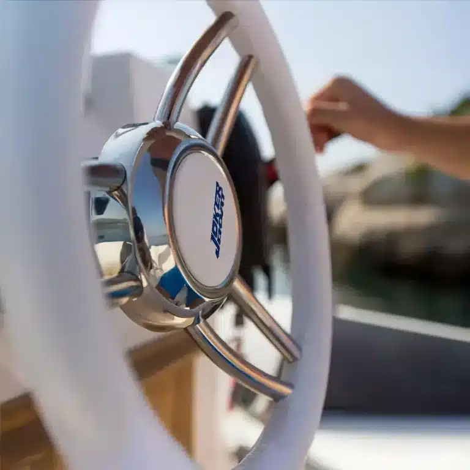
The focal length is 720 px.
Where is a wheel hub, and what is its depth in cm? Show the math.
Pixel: (167, 225)
Edges: (155, 122), (179, 326)
Apparent size = √((179 - 155)² + (326 - 122)²) = 205 px
True size ≈ 9.8 cm
Distance = focal length · true size / apparent size = 720 · 9.8 / 205 = 34.4 cm
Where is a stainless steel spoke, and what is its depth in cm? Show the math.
Pixel: (192, 68)
Edges: (159, 120), (229, 11)
Apparent size = √((229 - 159)² + (120 - 11)²) = 130 px
True size ≈ 7.0 cm
Distance = focal length · true size / apparent size = 720 · 7.0 / 130 = 38.8 cm
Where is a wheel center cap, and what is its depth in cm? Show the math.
Pixel: (204, 221)
Edges: (194, 148), (213, 297)
Apparent size = √((213 - 194)² + (297 - 148)²) = 150 px
True size ≈ 7.6 cm
Distance = focal length · true size / apparent size = 720 · 7.6 / 150 = 36.5 cm
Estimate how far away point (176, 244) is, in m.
0.339
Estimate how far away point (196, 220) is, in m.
0.353
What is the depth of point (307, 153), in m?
0.453
